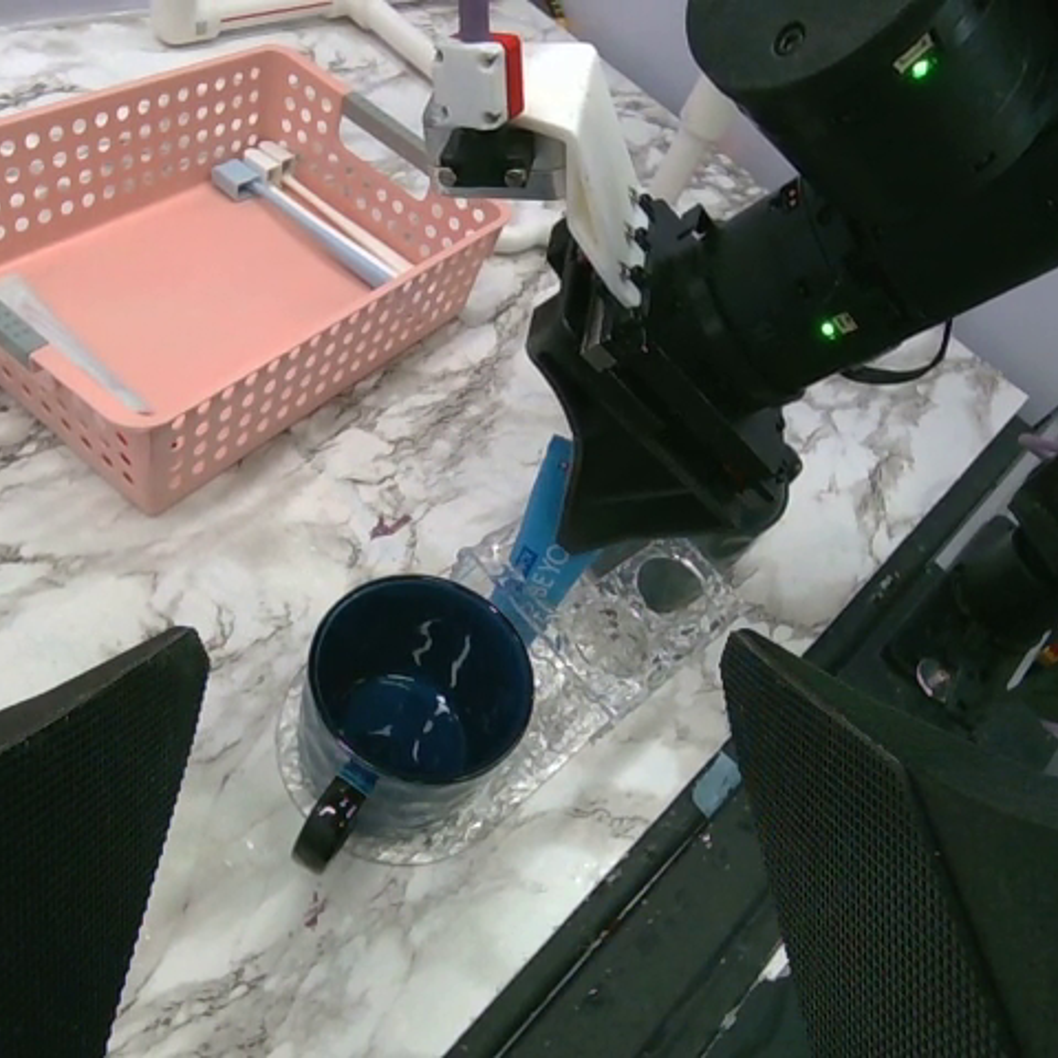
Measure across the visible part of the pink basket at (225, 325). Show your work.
True span ≈ 21.8 cm
Edge pixels: (100, 92), (309, 411)
Apparent span = √((309 - 100)² + (411 - 92)²) = 381 px
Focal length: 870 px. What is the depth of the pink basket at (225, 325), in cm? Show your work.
Depth = focal length · true span / apparent span = 870 · 21.8 / 381 = 49.8 cm
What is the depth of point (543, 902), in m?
0.388
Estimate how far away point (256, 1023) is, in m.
0.330
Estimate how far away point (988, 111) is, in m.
0.171
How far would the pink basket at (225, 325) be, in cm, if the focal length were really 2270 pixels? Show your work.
Depth = focal length · true span / apparent span = 2270 · 21.8 / 381 = 129.9 cm
